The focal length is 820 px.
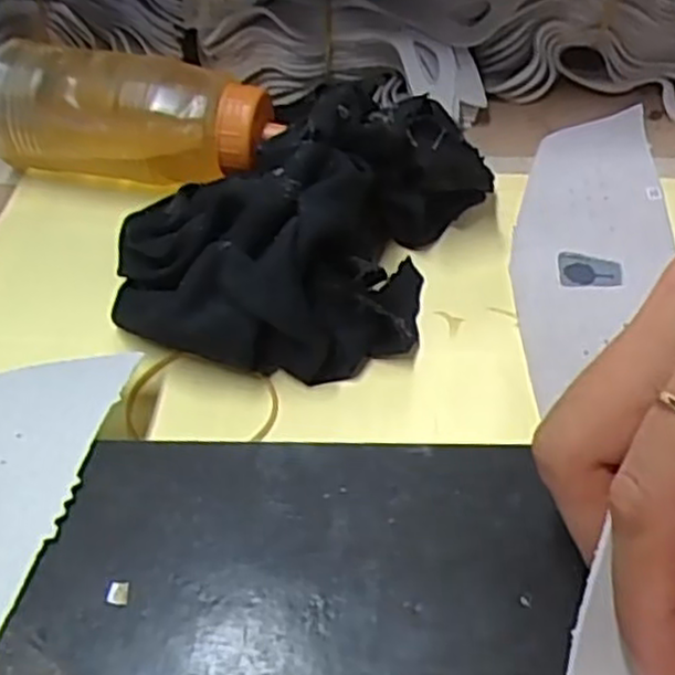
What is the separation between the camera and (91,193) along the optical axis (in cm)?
33.5

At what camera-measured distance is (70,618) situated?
0.190 metres

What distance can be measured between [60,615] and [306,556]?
59 millimetres

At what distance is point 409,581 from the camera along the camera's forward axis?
0.633 ft

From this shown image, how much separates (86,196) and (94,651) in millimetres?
203

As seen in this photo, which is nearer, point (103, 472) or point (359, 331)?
point (103, 472)

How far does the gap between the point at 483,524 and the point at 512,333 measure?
8.8 centimetres

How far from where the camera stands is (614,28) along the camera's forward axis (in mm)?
354

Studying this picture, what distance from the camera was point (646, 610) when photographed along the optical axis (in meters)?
0.156

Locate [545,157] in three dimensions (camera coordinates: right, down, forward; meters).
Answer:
(0.084, -0.073, 0.333)

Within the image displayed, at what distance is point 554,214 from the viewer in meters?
0.310

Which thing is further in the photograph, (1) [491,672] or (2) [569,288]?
(2) [569,288]

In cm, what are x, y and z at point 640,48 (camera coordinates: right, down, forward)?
(13.2, -12.6, 35.7)

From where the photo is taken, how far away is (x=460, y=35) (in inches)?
13.48

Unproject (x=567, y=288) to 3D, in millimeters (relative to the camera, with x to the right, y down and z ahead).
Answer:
(80, -17, 284)

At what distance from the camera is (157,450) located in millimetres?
222

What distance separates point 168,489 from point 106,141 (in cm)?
16.2

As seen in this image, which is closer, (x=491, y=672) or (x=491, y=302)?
(x=491, y=672)

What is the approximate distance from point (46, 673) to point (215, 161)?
19.6 cm

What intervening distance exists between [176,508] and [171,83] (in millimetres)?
182

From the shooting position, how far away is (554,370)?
0.857ft

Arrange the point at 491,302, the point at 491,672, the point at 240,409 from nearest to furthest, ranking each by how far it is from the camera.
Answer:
the point at 491,672
the point at 240,409
the point at 491,302

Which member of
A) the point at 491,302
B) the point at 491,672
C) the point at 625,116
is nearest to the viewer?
the point at 491,672
